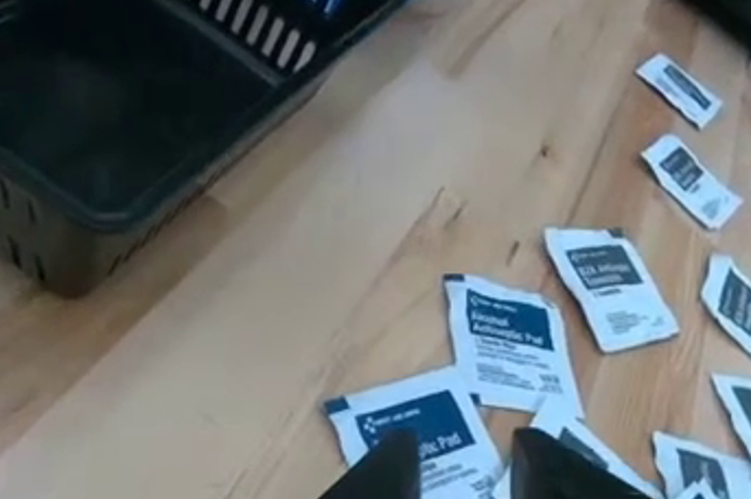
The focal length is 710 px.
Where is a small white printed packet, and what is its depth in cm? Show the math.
Pixel: (703, 195)
Opposite edges: (652, 144), (728, 220)
Size in pixels = sqrt((728 - 652)^2 + (220 - 144)^2) = 107 px
Real size ≈ 5.7 cm
Distance from the camera = focal length * real size / size in pixels = 710 * 5.7 / 107 = 37.8 cm
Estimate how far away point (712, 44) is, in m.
0.516
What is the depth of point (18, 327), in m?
0.173
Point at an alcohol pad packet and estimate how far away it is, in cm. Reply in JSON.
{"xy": [423, 403], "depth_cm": 21.8}
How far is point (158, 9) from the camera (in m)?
0.254
